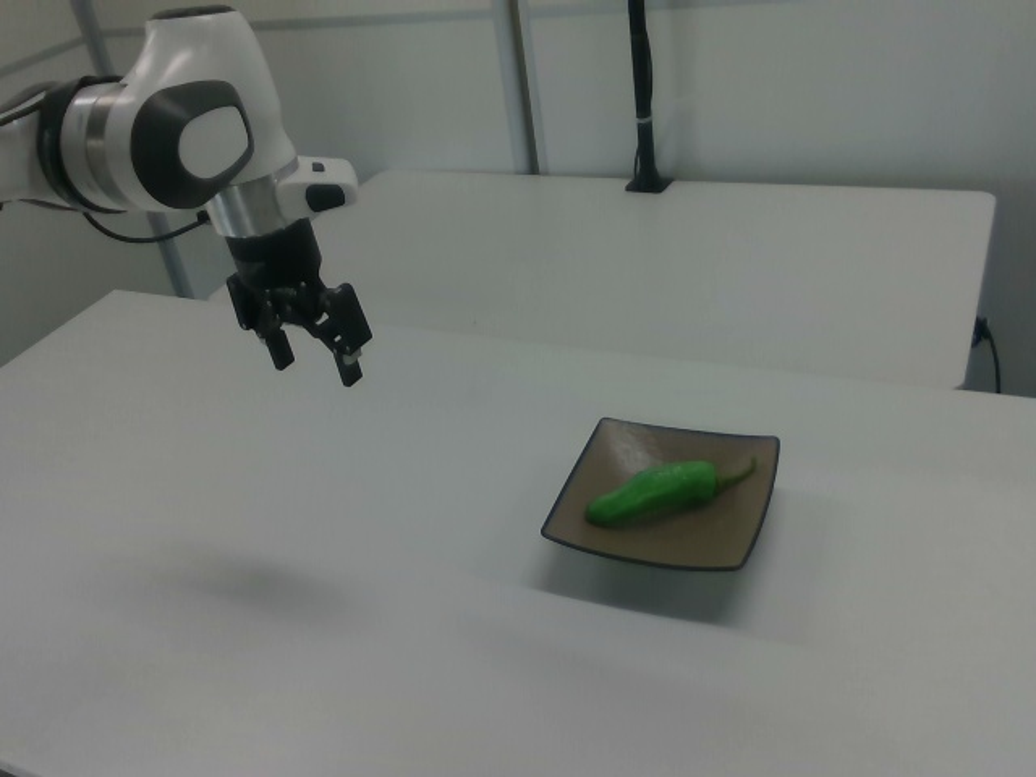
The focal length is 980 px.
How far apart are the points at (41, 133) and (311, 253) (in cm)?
23.5
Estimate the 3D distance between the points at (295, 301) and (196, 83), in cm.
22.3
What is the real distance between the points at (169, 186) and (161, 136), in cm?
3.7
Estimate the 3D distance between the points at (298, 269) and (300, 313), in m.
0.04
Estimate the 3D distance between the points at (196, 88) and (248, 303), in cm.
26.1
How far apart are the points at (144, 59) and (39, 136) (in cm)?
9.9
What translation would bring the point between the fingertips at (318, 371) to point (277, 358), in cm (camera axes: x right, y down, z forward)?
-4.2, -1.3, 1.0
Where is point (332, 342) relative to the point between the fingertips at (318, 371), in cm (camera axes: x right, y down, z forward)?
2.6, -2.6, -6.2
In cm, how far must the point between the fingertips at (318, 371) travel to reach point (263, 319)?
7.4
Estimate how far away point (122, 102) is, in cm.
71.4
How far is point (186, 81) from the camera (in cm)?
73.5
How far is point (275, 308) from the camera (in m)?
0.92
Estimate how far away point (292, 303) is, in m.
0.90
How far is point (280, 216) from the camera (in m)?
0.84
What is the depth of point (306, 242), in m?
0.88
